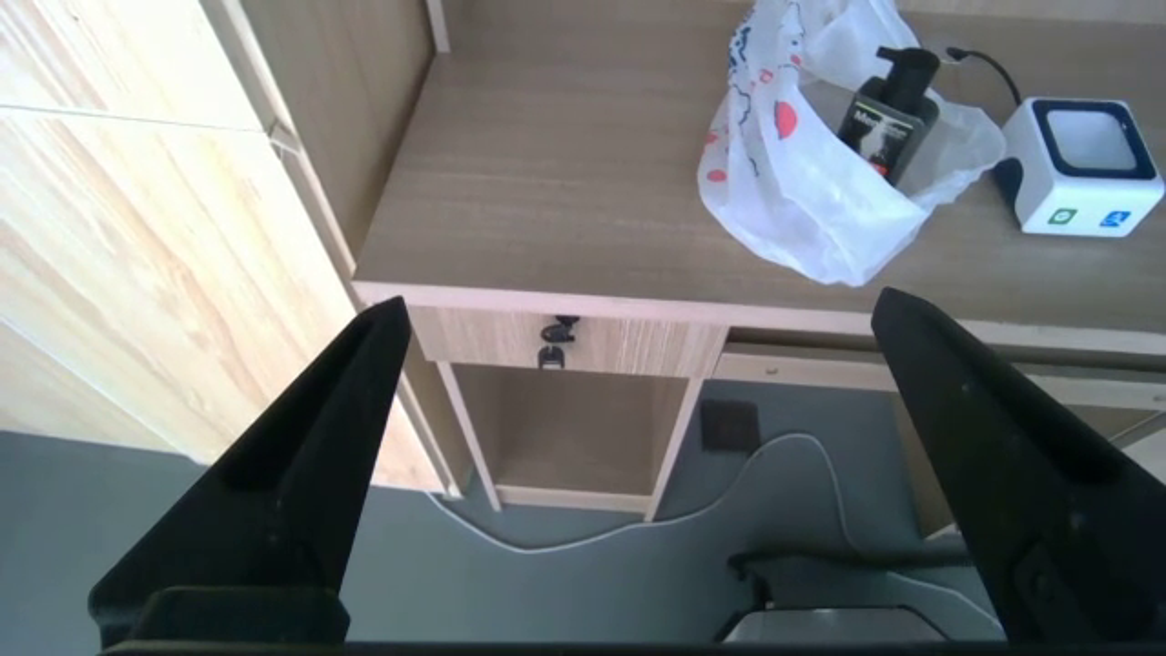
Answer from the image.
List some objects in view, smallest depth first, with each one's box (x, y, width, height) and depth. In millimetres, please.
1. white plastic bag: [698, 0, 308, 286]; 464 mm
2. black pump bottle: [838, 47, 102, 137]; 465 mm
3. wooden cabinet: [0, 0, 468, 494]; 466 mm
4. wooden cabinet: [441, 363, 259, 156]; 1019 mm

